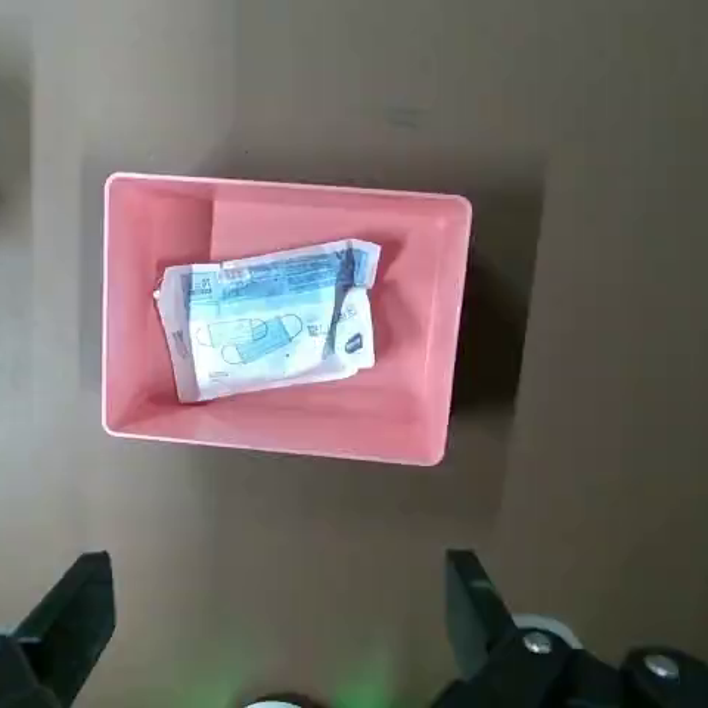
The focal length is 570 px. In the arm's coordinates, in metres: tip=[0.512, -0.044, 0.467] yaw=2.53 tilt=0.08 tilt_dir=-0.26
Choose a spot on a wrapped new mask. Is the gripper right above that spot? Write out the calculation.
Wrapped new mask: pixel (267, 322)
Spot straight below the gripper: (340, 349)
Offset right in the picture ≈ -0.074 m
Offset up in the picture ≈ 0.027 m
Picture right, in the arm's axes = (cos(yaw), sin(yaw)) = (cos(2.53), sin(2.53)) = (-0.819, 0.574)
Picture up, in the arm's axes = (-sin(yaw), cos(yaw)) = (-0.574, -0.819)
Move = offset right · picture right + offset up · picture up = -0.074 · (-0.819, 0.574) + 0.027 · (-0.574, -0.819) = (0.045, -0.065) m
Target = tip + move = (0.512, -0.044) + (0.045, -0.065) = (0.557, -0.109) m
Length of the move = √(0.045² + (-0.065)²) = 0.079 m
Lined up (within 0.02 m)? 0.079 ≥ 0.02, so no
